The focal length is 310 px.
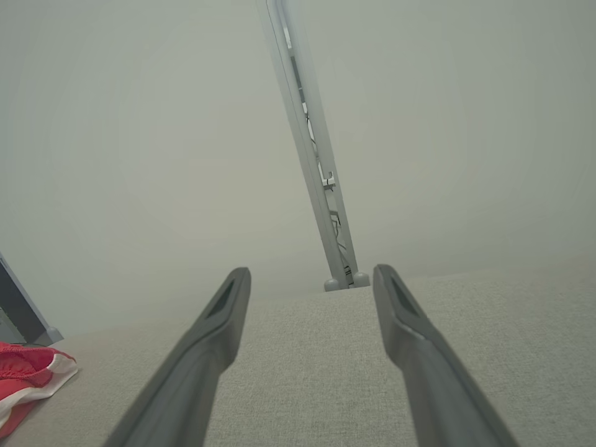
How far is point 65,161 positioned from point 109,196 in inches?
5.18

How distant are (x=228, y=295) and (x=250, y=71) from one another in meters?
0.640

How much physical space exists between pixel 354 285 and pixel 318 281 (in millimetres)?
88

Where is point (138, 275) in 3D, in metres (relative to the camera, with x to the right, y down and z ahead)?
(-0.430, 0.142, 0.831)

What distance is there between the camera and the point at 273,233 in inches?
29.02

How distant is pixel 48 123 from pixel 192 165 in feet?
1.168

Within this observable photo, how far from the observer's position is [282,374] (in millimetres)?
316

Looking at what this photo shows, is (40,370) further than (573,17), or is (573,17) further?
(573,17)

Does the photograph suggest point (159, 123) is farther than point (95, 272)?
No

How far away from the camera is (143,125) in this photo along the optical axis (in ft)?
2.286

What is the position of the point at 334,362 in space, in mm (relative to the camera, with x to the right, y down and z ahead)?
(38, 142, 310)

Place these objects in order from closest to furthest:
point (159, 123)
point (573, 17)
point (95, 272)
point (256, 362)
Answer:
1. point (256, 362)
2. point (573, 17)
3. point (159, 123)
4. point (95, 272)

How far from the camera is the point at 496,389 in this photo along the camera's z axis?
0.747 ft

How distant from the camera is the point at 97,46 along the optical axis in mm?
648

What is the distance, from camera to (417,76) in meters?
0.577

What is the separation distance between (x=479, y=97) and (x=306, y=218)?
0.425 metres

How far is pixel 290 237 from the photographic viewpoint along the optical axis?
733mm

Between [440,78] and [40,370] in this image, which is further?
[440,78]

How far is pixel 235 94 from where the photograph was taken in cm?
65.2

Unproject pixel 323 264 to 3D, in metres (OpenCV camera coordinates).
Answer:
(0.063, 0.099, 0.740)

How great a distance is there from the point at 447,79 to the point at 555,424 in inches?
22.29

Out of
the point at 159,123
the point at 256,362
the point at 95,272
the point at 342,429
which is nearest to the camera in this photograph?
the point at 342,429

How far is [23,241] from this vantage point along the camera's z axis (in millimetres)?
833
